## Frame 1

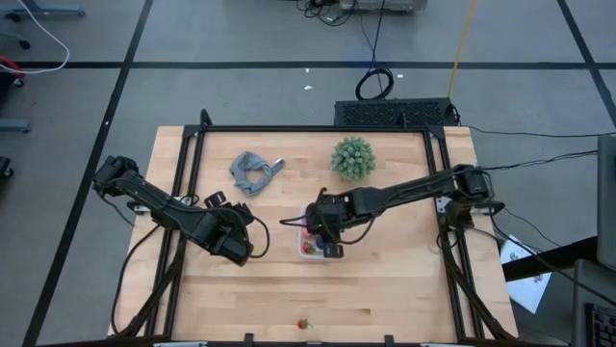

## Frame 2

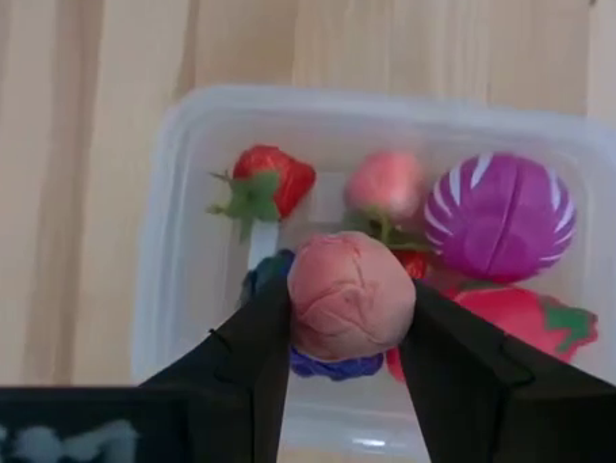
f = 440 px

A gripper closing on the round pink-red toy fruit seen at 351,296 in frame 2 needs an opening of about 2.6 centimeters.
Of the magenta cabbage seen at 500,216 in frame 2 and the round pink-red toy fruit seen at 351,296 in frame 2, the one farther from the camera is the magenta cabbage.
